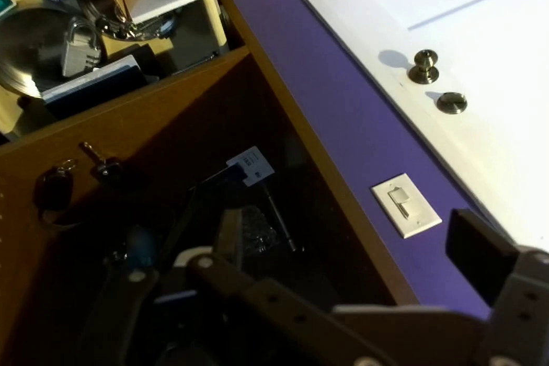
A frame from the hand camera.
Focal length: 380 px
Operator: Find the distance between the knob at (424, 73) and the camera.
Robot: Approximately 0.933 m.
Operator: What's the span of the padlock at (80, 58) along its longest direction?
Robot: I'd put the padlock at (80, 58) at 0.065 m.
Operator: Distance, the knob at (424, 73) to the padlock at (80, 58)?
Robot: I'd say 0.766 m.
